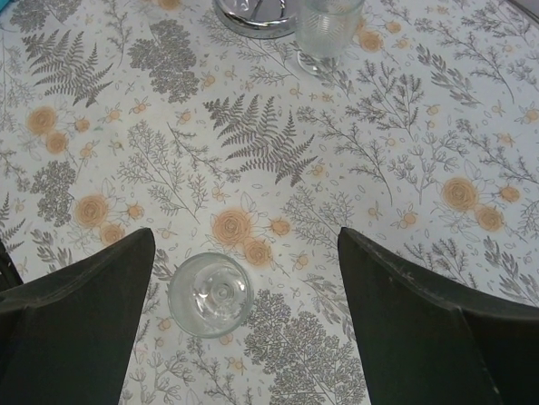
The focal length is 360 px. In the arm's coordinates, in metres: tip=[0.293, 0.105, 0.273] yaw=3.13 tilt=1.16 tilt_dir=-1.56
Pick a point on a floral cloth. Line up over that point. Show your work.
Floral cloth: pixel (116, 113)
Going straight down, the gripper lands at: (260, 274)
Gap right in the picture ≈ -0.184 m
Gap up in the picture ≈ 0.201 m
Picture right, in the arm's axes = (cos(yaw), sin(yaw)) = (cos(3.13), sin(3.13)) = (-1.000, 0.012)
Picture up, in the arm's axes = (-sin(yaw), cos(yaw)) = (-0.012, -1.000)
Move = gap right × picture right + gap up × picture up = -0.184 × (-1.000, 0.012) + 0.201 × (-0.012, -1.000) = (0.182, -0.203) m
New position = tip + move = (0.293, 0.105) + (0.182, -0.203) = (0.475, -0.098) m
Distance to move = √(0.182² + (-0.203)²) = 0.273 m
Lined up already (within 0.02 m)? 0.273 ≥ 0.02, so no
